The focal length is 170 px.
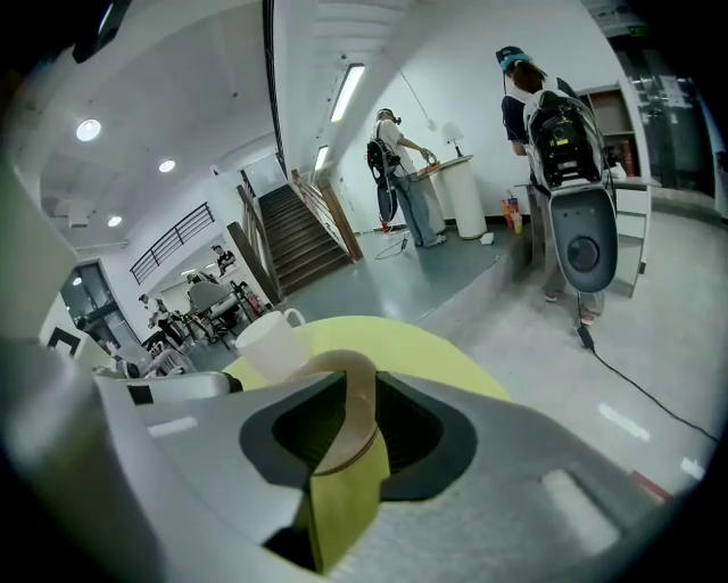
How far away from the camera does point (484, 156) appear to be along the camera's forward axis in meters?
1.185

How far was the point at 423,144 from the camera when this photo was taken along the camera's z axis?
5.490 ft

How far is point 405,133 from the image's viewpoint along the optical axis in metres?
1.782

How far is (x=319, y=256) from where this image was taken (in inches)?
103.91

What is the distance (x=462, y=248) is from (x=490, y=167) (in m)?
0.867

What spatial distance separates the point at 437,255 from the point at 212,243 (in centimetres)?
645.7

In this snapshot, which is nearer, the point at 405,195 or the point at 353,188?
the point at 405,195

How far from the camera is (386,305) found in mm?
1174

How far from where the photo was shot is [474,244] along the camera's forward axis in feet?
4.398

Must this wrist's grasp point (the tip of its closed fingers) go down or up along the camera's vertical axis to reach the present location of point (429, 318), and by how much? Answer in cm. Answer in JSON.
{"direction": "down", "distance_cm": 11.3}

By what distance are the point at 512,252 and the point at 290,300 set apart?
7.900ft

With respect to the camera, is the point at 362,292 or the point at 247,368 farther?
the point at 362,292

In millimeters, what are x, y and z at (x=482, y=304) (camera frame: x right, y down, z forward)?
(817, 112, 1027)

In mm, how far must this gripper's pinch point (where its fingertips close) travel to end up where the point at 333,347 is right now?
171

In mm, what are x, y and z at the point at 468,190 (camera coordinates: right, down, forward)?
(917, -846, 1241)

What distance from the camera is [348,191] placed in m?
4.146

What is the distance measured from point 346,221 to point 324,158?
242.7cm

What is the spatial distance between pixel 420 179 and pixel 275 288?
90.39 inches

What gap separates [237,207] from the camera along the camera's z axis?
2.514 m

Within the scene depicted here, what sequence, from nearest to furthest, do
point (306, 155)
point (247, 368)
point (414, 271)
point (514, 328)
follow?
point (247, 368) → point (514, 328) → point (414, 271) → point (306, 155)

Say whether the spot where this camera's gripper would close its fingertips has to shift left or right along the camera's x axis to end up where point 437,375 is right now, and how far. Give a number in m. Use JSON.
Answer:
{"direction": "right", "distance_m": 0.084}

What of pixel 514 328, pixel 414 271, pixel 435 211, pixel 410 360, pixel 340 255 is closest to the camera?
pixel 410 360

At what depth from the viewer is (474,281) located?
0.959 m

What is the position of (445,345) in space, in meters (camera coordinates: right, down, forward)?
(0.097, 0.068, 0.186)

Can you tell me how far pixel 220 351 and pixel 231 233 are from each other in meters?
1.451

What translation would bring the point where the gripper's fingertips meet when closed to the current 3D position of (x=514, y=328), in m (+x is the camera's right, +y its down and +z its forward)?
(0.903, 0.184, 0.698)
